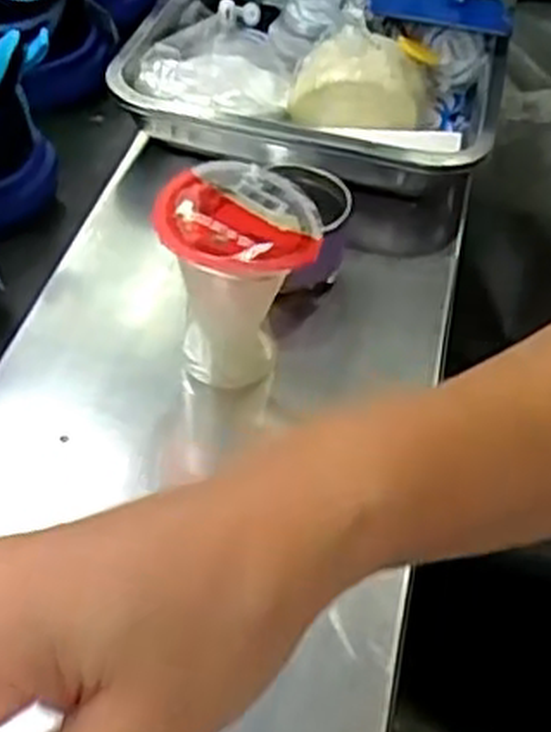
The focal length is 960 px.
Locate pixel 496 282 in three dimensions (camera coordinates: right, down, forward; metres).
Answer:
(0.236, -0.090, 1.011)

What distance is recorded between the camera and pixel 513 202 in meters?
1.00

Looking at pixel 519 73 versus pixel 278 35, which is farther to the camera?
pixel 519 73

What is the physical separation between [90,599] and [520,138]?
0.91 meters

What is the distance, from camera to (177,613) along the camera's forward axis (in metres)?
0.20

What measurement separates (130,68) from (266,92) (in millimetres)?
95

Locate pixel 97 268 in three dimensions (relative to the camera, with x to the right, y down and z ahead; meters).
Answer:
(-0.120, -0.066, 0.650)

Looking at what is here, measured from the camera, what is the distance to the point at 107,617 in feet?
0.66

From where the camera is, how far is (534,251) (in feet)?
3.28

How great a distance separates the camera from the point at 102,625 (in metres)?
0.20

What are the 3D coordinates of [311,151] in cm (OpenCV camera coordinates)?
(2.4, -14.0, 61.7)

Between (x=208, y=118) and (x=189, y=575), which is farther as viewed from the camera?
(x=208, y=118)

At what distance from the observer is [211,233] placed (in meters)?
0.46

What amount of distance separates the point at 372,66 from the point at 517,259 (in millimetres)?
413

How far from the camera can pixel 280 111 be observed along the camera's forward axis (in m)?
0.65

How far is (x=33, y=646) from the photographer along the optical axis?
0.20 metres

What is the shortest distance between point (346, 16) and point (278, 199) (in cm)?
24.8

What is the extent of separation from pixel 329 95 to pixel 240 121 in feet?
0.21

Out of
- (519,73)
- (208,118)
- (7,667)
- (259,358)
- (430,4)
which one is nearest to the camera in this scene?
(7,667)

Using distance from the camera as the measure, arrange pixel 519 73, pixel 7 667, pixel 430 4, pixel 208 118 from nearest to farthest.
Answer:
pixel 7 667 < pixel 208 118 < pixel 430 4 < pixel 519 73

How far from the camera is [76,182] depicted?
699 millimetres

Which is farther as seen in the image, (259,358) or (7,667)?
(259,358)

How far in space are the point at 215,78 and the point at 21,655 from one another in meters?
0.52
